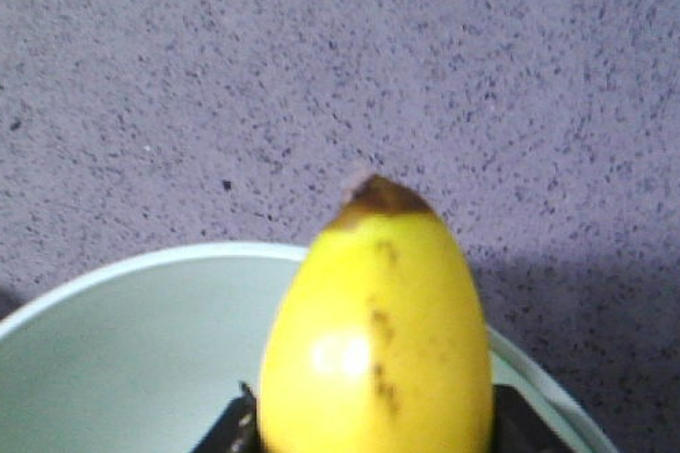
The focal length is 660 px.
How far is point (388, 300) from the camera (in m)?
0.091
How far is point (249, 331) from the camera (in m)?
0.173
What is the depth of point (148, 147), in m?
0.306
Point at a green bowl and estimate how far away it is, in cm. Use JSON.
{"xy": [86, 396], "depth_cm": 18.2}
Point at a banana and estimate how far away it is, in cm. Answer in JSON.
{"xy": [375, 398], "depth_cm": 8.7}
